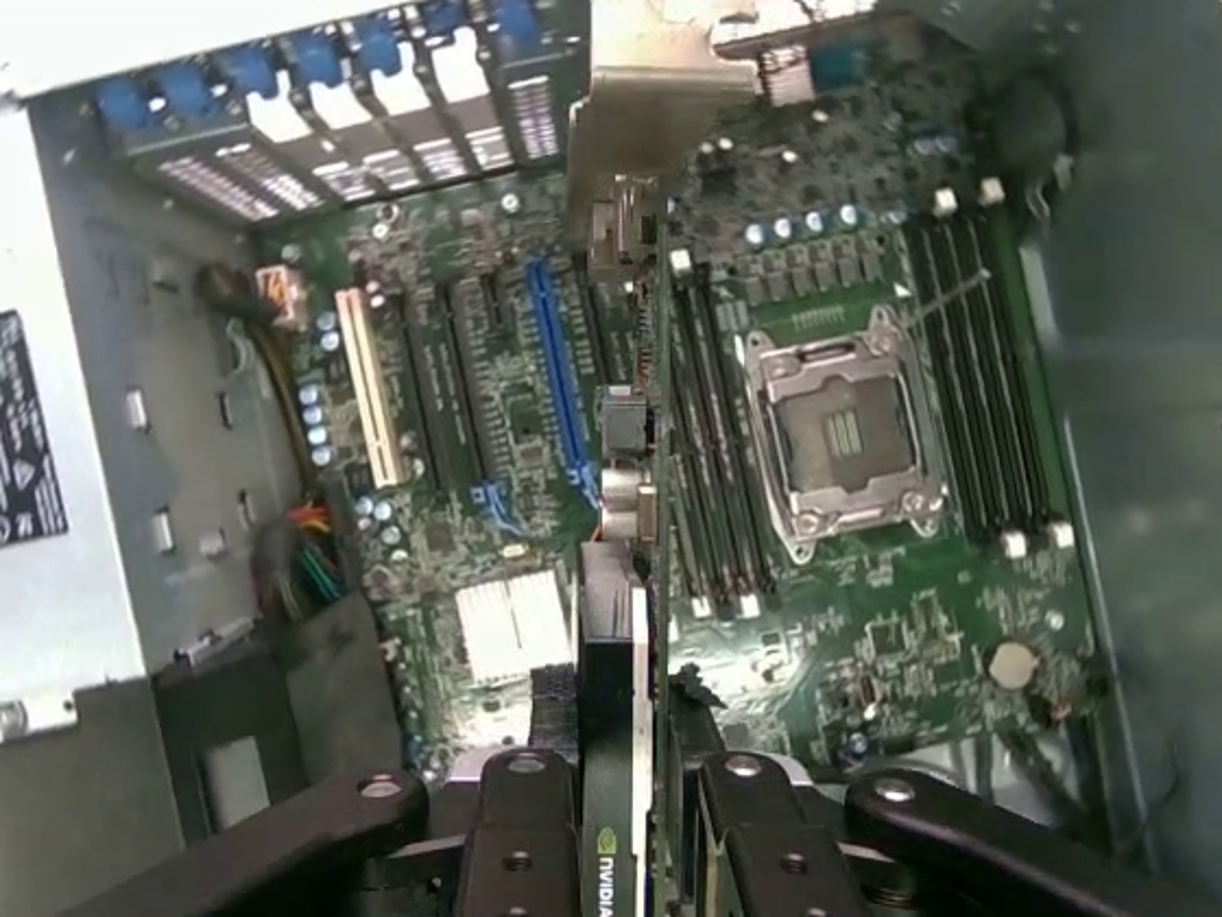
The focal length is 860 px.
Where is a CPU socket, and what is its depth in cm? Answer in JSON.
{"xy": [849, 459], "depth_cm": 37.2}
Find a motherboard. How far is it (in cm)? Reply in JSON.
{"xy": [878, 584], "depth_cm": 37.5}
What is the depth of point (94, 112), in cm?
26.8
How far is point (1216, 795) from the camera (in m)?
0.310
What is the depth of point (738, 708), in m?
0.376
